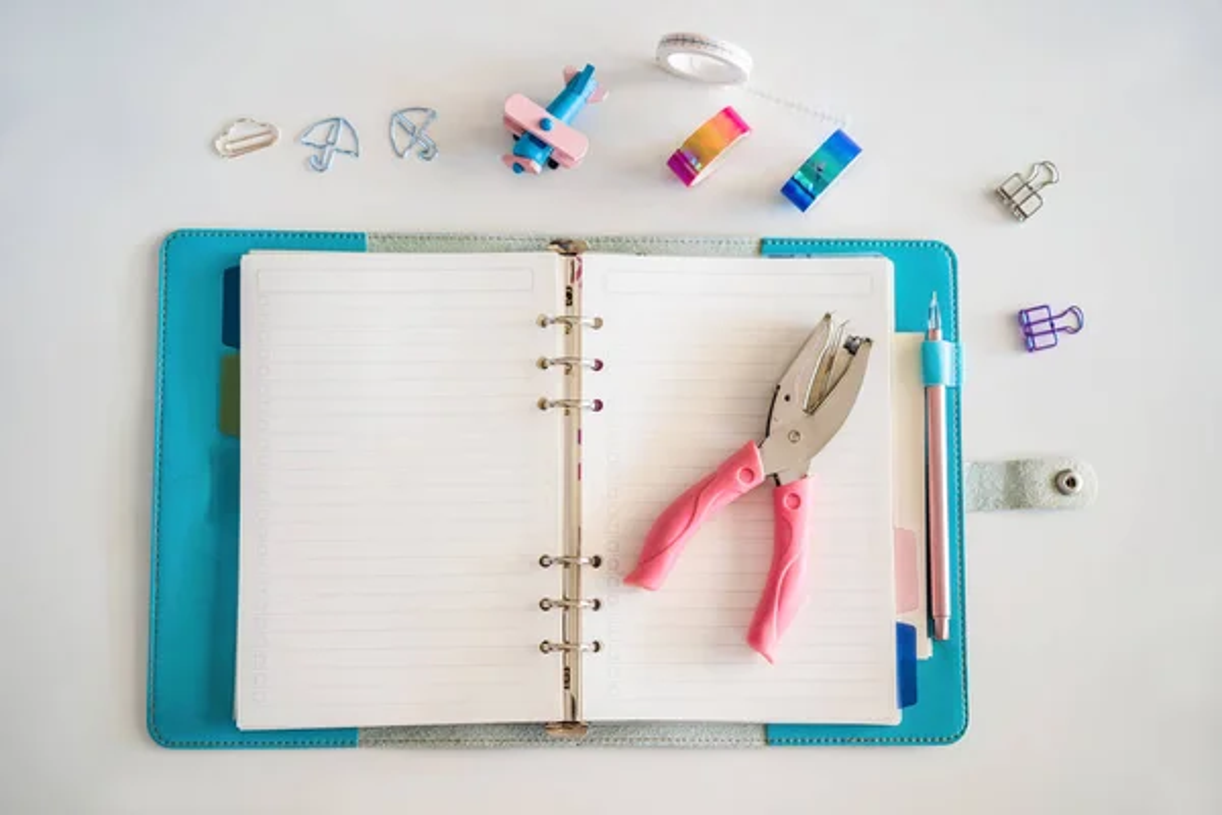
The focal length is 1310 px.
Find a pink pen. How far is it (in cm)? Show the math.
Pixel: (937, 492)
Edges: (933, 296), (941, 638)
Size in the image = sqrt((941 - 933)**2 + (638 - 296)**2) = 342 px
Real size ~ 15.7 cm
Distance from the camera = focal length * real size / size in the image = 1310 * 15.7 / 342 = 60.1 cm
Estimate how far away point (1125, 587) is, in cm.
61.3
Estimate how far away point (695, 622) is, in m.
0.58
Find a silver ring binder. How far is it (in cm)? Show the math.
Pixel: (573, 490)
Edges: (569, 241), (569, 734)
Size in the image = 734 - 241 = 493 px
Real size ~ 22.1 cm
Distance from the camera = focal length * real size / size in the image = 1310 * 22.1 / 493 = 58.7 cm
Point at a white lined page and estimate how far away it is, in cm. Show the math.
Pixel: (396, 490)
Edges: (392, 722), (400, 257)
Size in the image = sqrt((400 - 392)**2 + (722 - 257)**2) = 465 px
Real size ~ 20.9 cm
Distance from the camera = focal length * real size / size in the image = 1310 * 20.9 / 465 = 58.9 cm
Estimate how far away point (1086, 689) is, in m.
0.61
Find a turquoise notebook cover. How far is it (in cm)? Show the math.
Pixel: (214, 500)
Edges: (153, 494), (960, 506)
Size in the image = sqrt((960 - 153)**2 + (506 - 494)**2) = 807 px
Real size ~ 36.8 cm
Distance from the camera = focal length * real size / size in the image = 1310 * 36.8 / 807 = 59.7 cm
